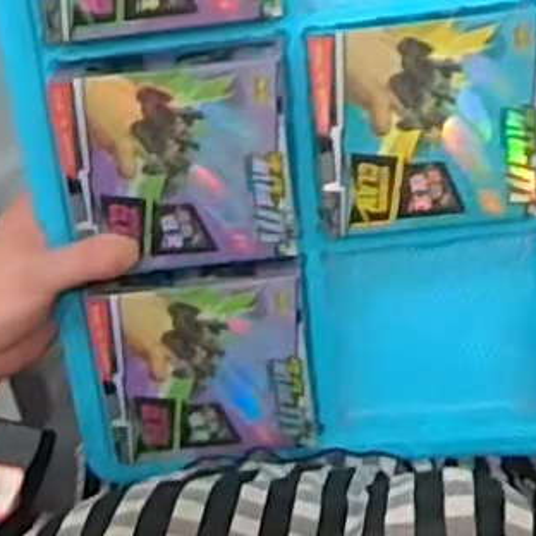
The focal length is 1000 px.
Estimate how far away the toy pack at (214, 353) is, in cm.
54.0
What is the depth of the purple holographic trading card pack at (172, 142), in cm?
50.7
